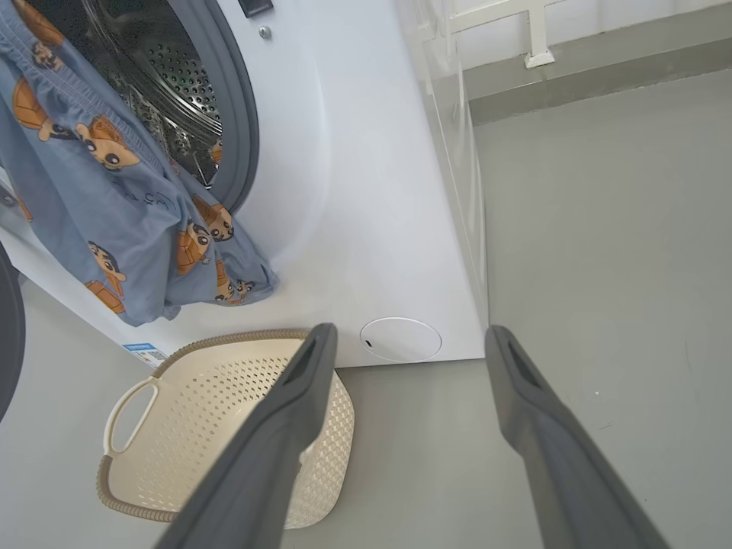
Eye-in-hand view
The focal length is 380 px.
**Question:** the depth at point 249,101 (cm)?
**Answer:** I'd say 30.8 centimetres.

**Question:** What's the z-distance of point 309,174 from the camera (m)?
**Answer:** The camera is 0.339 metres from point 309,174.

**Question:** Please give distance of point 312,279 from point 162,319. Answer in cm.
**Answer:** I get 26.5 centimetres.

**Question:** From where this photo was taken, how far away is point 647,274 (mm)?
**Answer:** Roughly 488 millimetres from the viewpoint.

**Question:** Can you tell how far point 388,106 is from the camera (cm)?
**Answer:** Somewhere near 26.7 centimetres.

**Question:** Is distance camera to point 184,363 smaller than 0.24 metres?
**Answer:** Nope

